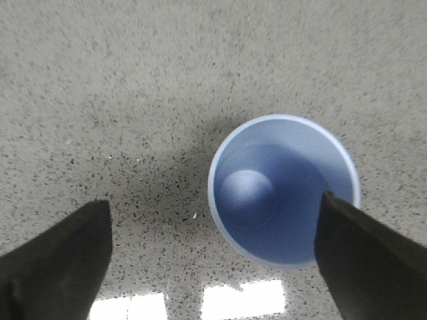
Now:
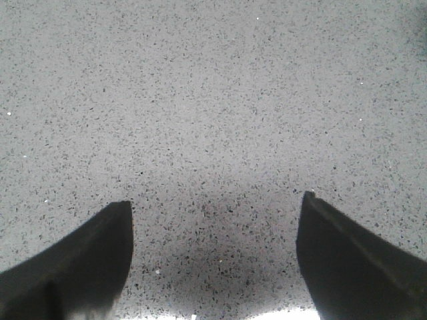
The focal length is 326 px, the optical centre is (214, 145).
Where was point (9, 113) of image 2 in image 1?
out of view
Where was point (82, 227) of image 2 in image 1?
on the gripper
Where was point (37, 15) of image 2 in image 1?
out of view
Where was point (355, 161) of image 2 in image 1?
out of view
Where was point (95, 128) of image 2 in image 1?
out of view
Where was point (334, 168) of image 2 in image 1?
out of view
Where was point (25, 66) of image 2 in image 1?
out of view
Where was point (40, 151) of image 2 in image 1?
out of view
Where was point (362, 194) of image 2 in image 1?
out of view
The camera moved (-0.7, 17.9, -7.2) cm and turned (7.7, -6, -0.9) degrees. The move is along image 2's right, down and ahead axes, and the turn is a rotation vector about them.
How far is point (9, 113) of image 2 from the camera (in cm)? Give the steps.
In image 1: out of view, so can't triangulate
Estimated depth ≈ 30.4 cm
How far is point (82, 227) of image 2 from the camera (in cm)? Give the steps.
In image 1: it moves with the camera, so can't triangulate
Estimated depth ≈ 9.0 cm
